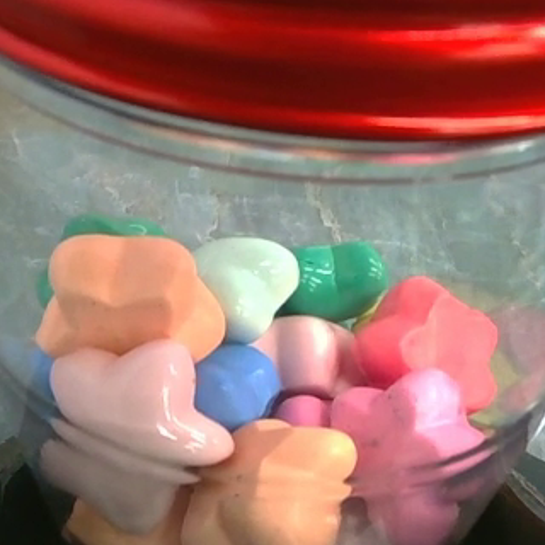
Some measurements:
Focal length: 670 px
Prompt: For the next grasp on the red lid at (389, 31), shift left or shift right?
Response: Easy: right.

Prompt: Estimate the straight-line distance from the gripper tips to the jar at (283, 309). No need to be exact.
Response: approx 6 cm

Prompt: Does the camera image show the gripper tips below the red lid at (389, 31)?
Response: Yes.

